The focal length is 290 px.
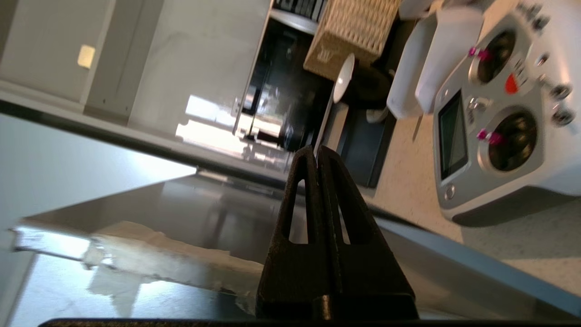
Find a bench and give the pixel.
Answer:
(408, 200)

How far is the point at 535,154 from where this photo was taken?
205 mm

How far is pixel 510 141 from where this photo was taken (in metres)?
0.231

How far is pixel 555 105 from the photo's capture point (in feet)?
0.649

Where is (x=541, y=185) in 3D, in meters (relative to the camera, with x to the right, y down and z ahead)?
(0.177, 0.015, 0.204)

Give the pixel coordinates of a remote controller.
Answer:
[504, 109]

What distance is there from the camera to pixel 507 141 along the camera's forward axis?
23.3 centimetres

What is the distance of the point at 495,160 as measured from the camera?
241 mm

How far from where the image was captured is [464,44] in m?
0.387

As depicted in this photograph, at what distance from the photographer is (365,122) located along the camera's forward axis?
0.665 m

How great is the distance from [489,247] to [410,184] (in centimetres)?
16.4

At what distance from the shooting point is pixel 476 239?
11.87 inches

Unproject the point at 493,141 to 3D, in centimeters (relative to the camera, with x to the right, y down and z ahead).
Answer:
(17.1, -2.0, 24.6)
